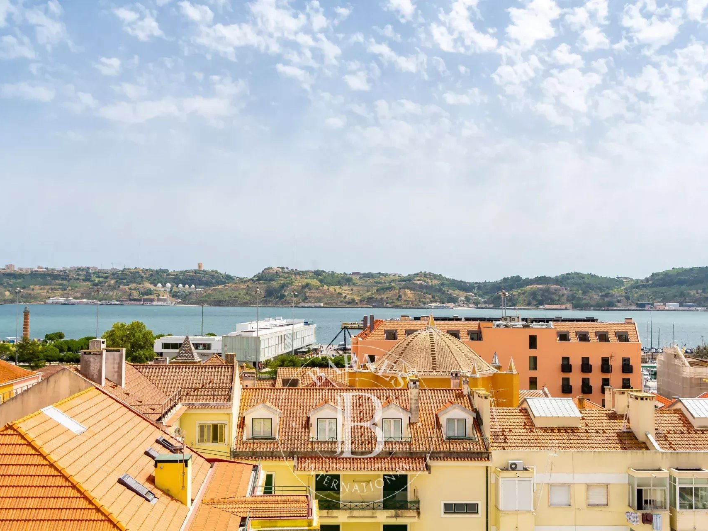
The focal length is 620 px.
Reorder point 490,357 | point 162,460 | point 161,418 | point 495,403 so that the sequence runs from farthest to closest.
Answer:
point 490,357 → point 495,403 → point 161,418 → point 162,460

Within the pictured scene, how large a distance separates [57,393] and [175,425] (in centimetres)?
630

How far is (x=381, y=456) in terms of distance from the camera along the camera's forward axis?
25.4 metres

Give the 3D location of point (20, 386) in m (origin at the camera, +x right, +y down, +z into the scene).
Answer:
(-20.36, 7.39, 37.95)

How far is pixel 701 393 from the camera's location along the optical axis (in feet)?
195

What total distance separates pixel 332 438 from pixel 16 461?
1492cm

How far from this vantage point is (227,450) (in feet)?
83.9

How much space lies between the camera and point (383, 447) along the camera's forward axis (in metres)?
25.5

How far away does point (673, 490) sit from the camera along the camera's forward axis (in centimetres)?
2421

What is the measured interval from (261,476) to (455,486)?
8.51 meters

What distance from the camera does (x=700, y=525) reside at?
2383cm

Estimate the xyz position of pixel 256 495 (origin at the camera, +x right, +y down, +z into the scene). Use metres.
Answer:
(-2.73, 6.43, 17.29)

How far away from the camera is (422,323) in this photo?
7084 centimetres

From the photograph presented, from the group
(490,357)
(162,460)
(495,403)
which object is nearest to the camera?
(162,460)

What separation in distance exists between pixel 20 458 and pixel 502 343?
60.4 meters

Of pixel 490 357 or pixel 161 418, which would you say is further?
pixel 490 357

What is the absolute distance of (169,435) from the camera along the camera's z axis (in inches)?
791

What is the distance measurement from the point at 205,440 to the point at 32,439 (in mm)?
13163

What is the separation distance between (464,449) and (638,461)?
6.92 meters

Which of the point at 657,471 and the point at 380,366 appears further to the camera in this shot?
the point at 380,366

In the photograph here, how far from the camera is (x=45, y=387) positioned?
18205 mm

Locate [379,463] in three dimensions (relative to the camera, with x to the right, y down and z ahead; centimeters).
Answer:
(104, 798, 2495)
